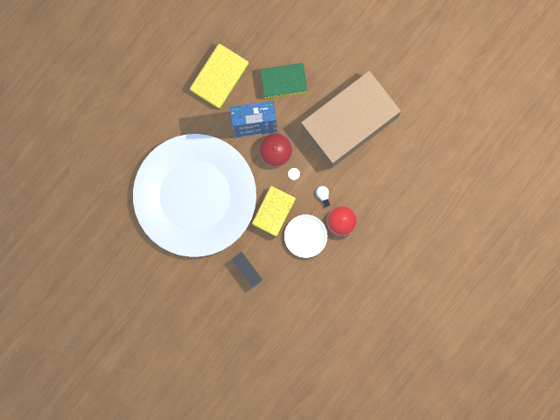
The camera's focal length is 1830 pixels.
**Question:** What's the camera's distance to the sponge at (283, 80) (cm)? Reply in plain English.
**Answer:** From the look of it, the sponge at (283, 80) is 370 centimeters from the camera.

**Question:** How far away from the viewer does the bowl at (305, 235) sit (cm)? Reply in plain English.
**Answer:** From the lens, the bowl at (305, 235) is about 371 centimeters away.

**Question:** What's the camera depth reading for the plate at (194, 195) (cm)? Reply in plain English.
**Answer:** From the look of it, the plate at (194, 195) is 372 centimeters from the camera.

